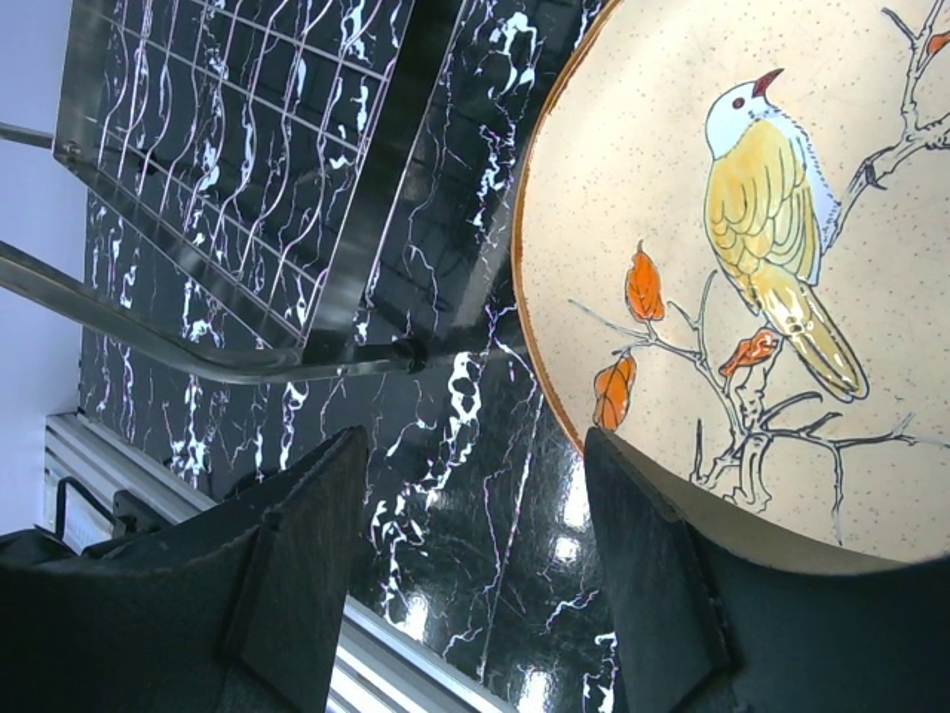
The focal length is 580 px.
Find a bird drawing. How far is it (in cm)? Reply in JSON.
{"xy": [774, 208], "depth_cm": 17.8}
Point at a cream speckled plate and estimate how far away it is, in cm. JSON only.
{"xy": [731, 297], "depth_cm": 18.8}
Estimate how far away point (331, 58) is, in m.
0.402
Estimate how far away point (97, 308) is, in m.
0.202
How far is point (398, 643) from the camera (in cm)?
40.3
